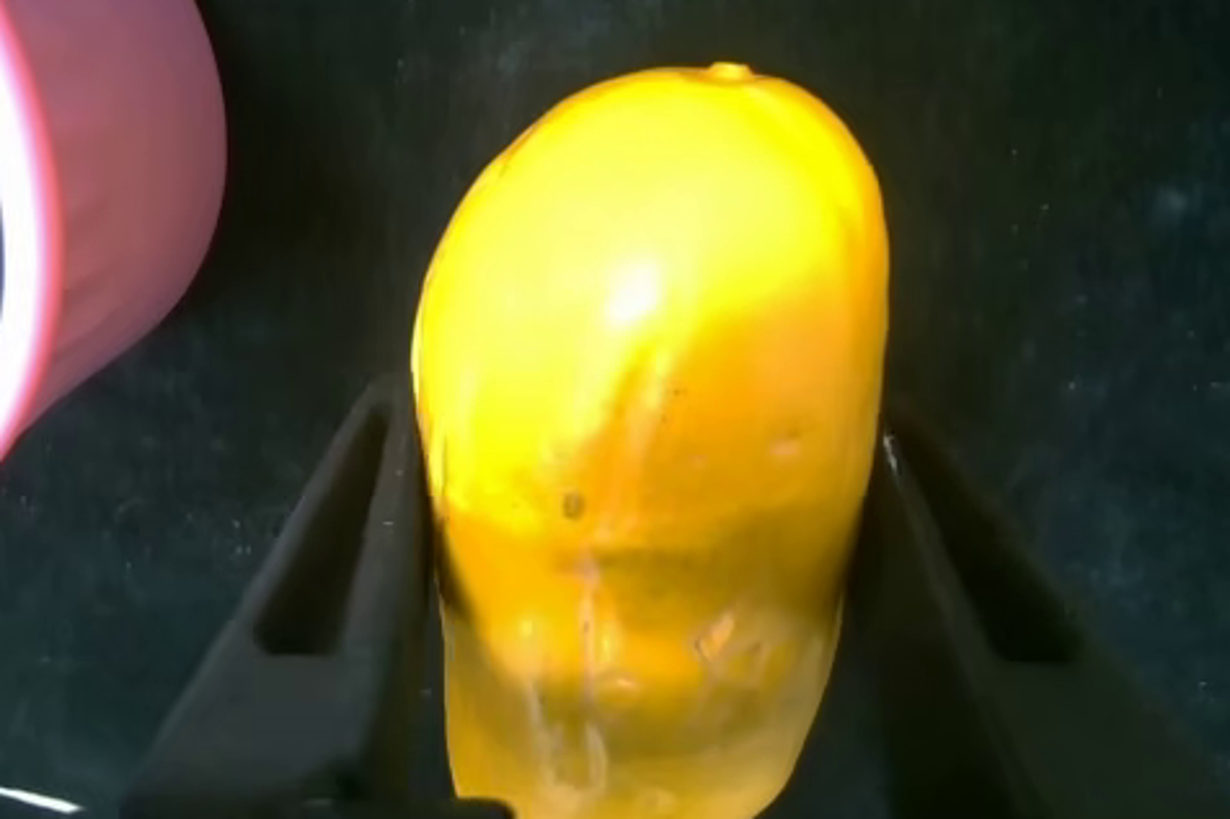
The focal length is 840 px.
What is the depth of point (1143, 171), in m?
0.118
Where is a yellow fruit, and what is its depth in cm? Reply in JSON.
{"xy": [657, 316], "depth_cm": 8.6}
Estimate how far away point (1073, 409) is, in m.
0.133
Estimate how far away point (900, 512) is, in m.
0.104
